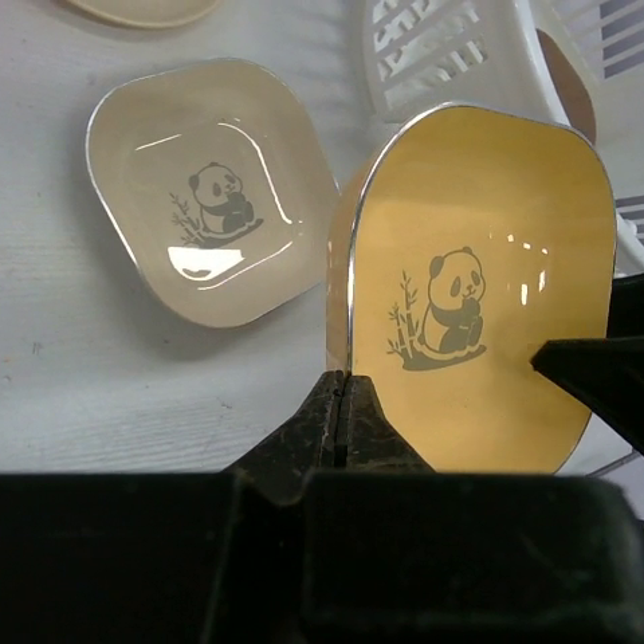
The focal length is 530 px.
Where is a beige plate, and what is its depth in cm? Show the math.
Location: (208, 167)
Edges: (163, 74), (278, 305)
Size in the image = sqrt((278 - 163)**2 + (305 - 74)**2) = 258 px
True size ~ 15.6 cm
Depth = focal length * true size / size in the image = 530 * 15.6 / 258 = 32.0 cm
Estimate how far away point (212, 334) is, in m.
0.330
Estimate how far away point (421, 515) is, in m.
0.032
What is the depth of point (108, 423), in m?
0.290
